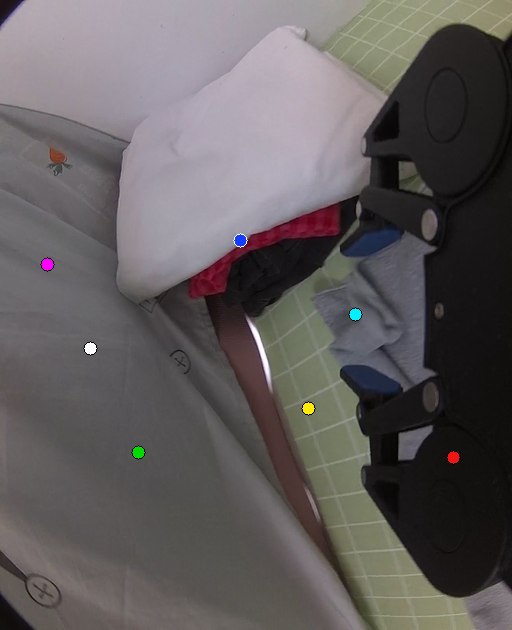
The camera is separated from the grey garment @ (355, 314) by 25.8cm.
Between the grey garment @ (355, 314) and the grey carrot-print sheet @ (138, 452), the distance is 22.4cm.
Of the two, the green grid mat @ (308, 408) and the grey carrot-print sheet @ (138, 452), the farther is the green grid mat.
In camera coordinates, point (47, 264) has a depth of 22.6cm.
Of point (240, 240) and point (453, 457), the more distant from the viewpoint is point (240, 240).
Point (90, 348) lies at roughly 22.1cm from the camera.
